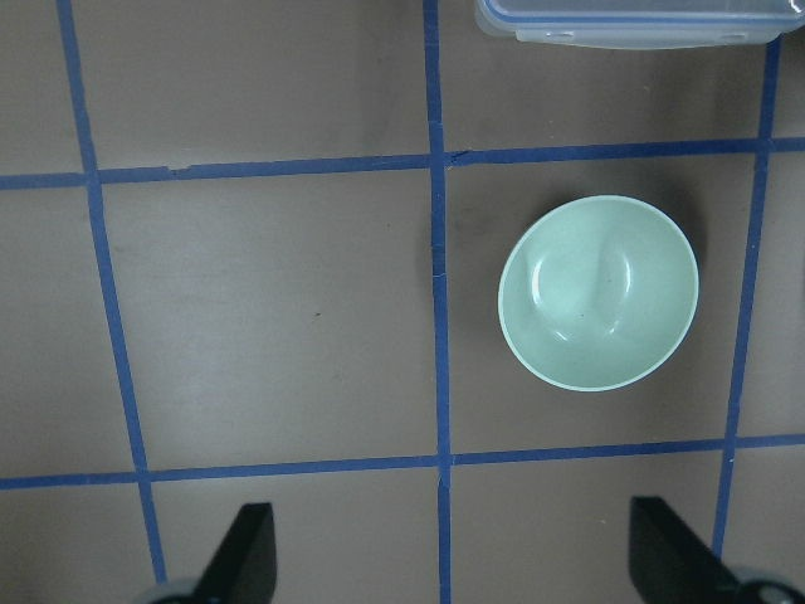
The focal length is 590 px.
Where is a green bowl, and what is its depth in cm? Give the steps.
Pixel: (599, 290)
Edges: (598, 196), (598, 390)
Apparent size = 390 - 196 = 194 px
Real size ~ 13.3 cm
Depth = focal length * real size / apparent size = 590 * 13.3 / 194 = 40.4 cm
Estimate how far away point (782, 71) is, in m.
0.41
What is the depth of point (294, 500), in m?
0.48
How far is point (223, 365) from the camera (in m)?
0.45
